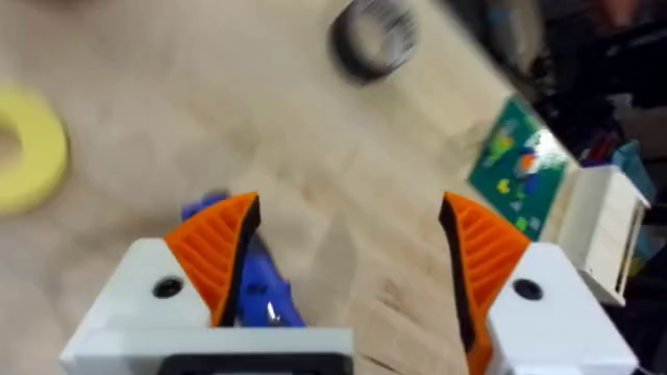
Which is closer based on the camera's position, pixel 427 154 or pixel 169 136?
pixel 169 136

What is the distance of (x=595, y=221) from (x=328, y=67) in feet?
1.462

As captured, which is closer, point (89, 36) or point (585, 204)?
point (89, 36)

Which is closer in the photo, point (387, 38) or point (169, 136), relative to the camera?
point (169, 136)

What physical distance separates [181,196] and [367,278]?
215 millimetres

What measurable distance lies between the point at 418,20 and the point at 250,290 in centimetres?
37.4

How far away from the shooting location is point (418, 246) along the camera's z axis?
0.462 metres

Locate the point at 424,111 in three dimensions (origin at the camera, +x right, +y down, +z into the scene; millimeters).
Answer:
(109, -87, 478)

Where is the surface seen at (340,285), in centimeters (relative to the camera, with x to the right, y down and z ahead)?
(0.2, 11.2, 40.9)

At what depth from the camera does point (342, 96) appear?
1.384 ft

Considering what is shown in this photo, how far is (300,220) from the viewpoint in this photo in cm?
39.3

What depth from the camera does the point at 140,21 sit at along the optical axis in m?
0.326

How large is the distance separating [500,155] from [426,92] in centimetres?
14.7

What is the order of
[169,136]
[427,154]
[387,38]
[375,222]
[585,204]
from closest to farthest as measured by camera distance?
[169,136] < [387,38] < [375,222] < [427,154] < [585,204]

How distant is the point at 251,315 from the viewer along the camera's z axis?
1.064 ft

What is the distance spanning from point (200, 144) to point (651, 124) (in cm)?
220.4

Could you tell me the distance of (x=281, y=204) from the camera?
0.384 meters

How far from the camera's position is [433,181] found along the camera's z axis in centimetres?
47.9

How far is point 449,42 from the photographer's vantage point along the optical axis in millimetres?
503

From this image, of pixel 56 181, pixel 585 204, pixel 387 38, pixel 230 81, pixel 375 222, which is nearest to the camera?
pixel 56 181

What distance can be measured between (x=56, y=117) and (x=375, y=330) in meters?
0.361

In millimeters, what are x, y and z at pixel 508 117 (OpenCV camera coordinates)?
(246, -93, 551)

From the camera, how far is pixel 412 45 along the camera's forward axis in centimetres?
40.8
